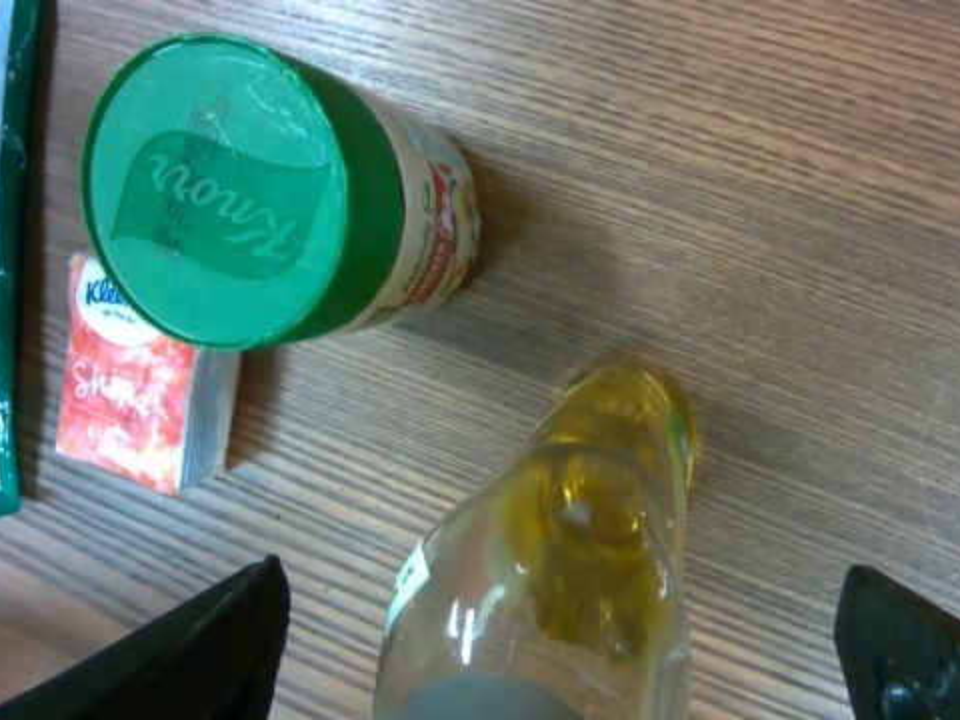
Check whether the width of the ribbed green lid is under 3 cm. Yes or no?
no

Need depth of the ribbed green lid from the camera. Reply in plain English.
It's about 13.3 cm away.

